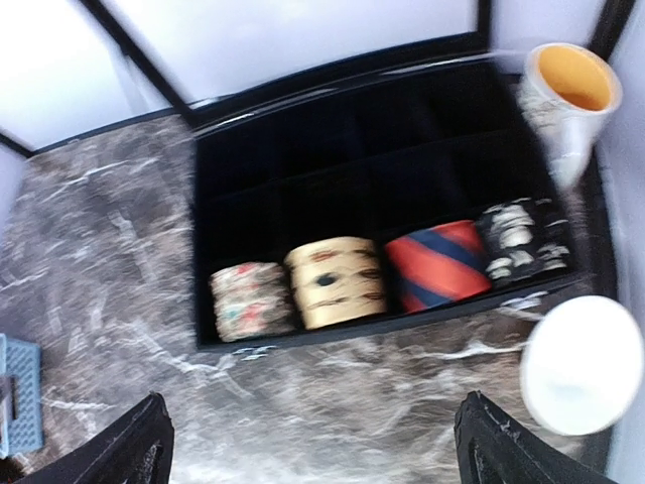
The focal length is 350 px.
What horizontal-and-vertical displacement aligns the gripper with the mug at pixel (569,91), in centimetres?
You'd go 24.8 centimetres to the right and 11.3 centimetres up.
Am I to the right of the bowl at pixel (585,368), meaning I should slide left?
nope
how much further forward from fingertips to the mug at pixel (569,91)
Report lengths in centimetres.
Around 22.7 centimetres forward.
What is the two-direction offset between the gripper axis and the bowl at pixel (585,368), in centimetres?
To center the bowl at pixel (585,368) on the tool axis, the gripper moves 23.9 centimetres to the right and 11.0 centimetres down.
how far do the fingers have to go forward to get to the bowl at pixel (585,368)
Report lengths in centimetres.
9.5 centimetres along the approach axis.
